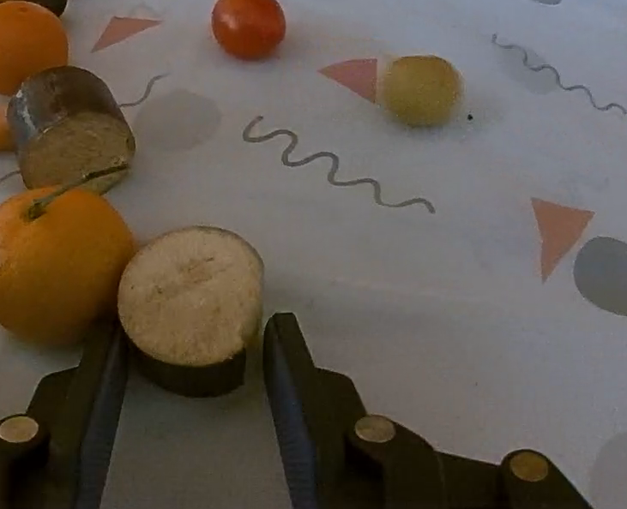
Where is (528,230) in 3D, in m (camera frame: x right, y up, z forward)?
(0.068, 0.006, 0.156)

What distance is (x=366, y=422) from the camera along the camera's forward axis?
0.287ft

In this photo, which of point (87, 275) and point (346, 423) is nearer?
point (346, 423)

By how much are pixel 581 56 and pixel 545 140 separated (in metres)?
0.072

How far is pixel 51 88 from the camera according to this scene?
0.131 m

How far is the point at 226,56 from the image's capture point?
0.197 metres

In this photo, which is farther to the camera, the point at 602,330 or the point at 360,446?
the point at 602,330

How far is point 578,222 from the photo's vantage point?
0.522 feet

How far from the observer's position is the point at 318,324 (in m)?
0.135

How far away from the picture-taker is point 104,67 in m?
0.190

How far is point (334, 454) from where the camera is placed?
81 millimetres

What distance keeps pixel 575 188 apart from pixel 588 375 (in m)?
0.068

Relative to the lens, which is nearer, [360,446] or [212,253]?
[360,446]

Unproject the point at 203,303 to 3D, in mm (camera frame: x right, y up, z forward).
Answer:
(-23, -11, 111)

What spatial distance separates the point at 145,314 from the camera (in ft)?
0.354

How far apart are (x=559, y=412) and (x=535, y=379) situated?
0.45 inches

